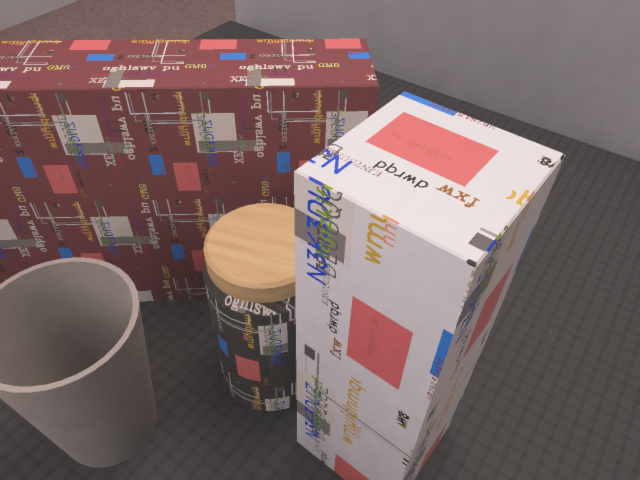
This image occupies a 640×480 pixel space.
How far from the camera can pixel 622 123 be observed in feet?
1.860

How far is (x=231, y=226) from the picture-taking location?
0.944ft

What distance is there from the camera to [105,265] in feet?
0.941

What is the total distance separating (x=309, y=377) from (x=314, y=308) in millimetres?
58

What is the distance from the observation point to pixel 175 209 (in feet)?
1.133

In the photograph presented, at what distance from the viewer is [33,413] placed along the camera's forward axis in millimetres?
253

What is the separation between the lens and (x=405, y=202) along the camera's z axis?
0.173 m

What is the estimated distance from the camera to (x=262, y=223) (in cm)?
29.0

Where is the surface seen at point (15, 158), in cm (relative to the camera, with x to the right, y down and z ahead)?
(-17.7, -4.7, 31.0)

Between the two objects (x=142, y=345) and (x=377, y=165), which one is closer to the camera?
(x=377, y=165)

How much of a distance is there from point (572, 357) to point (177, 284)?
0.960ft

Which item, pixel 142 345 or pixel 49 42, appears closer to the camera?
pixel 142 345

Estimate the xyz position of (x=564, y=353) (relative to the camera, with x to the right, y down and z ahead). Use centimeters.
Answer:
(17.7, 8.2, 38.6)

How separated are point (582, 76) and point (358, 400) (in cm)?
47.7

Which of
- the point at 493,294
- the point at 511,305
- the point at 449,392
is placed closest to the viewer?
the point at 493,294

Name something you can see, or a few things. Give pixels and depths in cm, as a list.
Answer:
- box (404, 277): 17.8 cm
- jar (254, 303): 27.1 cm

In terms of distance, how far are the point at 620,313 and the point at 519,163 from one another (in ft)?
0.947

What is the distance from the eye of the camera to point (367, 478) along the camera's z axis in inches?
11.60
